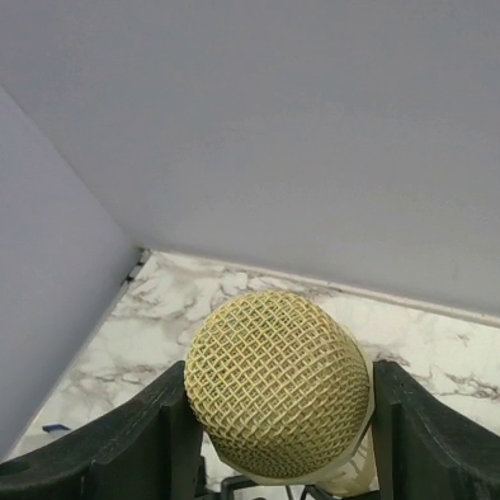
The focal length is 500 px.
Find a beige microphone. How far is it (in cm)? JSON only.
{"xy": [278, 381], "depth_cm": 11.5}
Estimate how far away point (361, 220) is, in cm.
52.7
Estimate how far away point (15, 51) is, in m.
0.520
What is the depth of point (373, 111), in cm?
40.1
